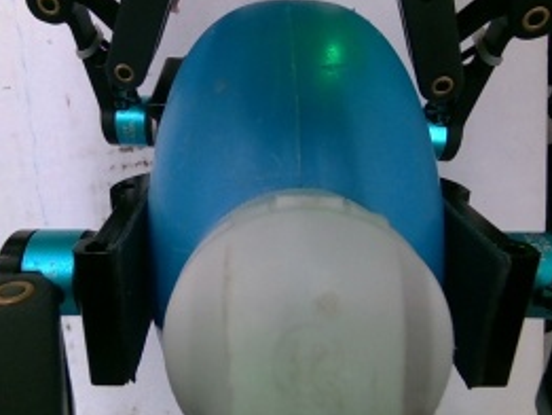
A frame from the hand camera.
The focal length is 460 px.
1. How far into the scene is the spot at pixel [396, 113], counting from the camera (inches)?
Looks like 3.4 in.
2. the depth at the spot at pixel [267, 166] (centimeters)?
About 7.8 cm from the camera.
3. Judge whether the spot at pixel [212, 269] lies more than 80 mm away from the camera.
No.
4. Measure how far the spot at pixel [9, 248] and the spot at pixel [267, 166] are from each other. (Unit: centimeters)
I'd say 5.0 cm.
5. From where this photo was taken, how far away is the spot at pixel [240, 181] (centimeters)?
About 7.9 cm from the camera.
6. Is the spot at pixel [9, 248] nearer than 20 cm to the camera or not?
Yes.
